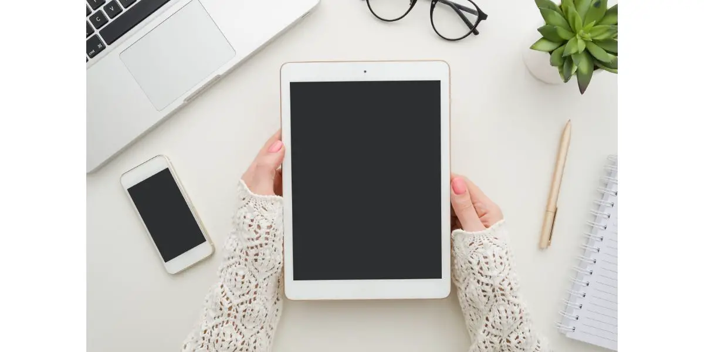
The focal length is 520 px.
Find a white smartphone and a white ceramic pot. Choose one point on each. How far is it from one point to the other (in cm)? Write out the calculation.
White smartphone: pixel (166, 214), depth ≈ 57.1 cm
White ceramic pot: pixel (539, 61), depth ≈ 55.1 cm
Offset across the image ≈ 43.3 cm
Depth offset = 57.1 − 55.1 = 2.0 cm
Total distance = √(offset across the image² + depth offset²) = √(43.3² + 2.0²) = 43.3 cm
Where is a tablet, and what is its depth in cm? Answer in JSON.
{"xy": [365, 179], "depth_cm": 54.6}
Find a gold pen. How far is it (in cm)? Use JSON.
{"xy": [555, 189], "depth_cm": 56.6}
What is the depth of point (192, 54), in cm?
55.7
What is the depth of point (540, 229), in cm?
57.6
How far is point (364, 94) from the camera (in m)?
0.537
